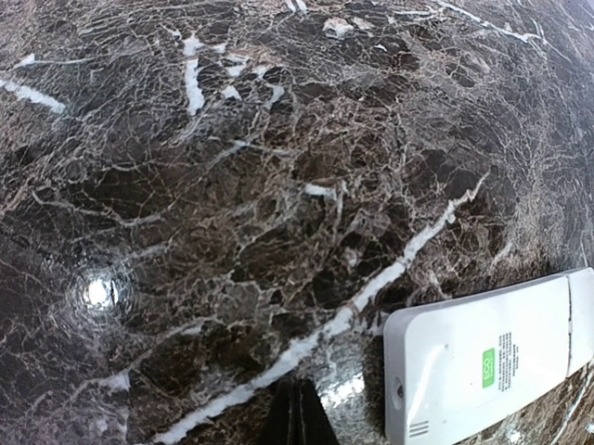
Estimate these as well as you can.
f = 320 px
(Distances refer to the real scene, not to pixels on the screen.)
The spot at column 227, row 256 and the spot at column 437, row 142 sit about 10.0 cm from each other.
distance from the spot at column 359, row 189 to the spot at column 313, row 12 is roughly 8.9 cm
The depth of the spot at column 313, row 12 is 12.7 cm.
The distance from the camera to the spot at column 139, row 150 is 10.0 cm.
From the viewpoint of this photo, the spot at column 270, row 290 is 10.1 cm away.
